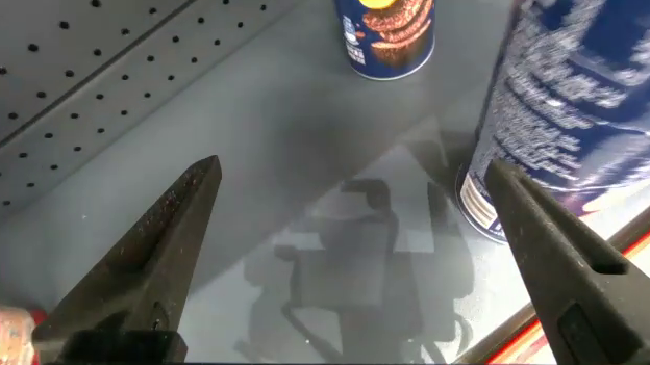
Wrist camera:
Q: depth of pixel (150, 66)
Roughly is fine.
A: 10in
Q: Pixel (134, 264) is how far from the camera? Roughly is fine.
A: 3in
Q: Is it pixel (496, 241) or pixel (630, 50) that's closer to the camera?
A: Pixel (630, 50)
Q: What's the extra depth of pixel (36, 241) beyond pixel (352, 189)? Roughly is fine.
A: 2in
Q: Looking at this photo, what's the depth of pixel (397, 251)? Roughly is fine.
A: 8in
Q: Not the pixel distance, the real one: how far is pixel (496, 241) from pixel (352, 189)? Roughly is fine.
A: 3in
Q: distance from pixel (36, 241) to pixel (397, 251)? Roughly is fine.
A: 11in
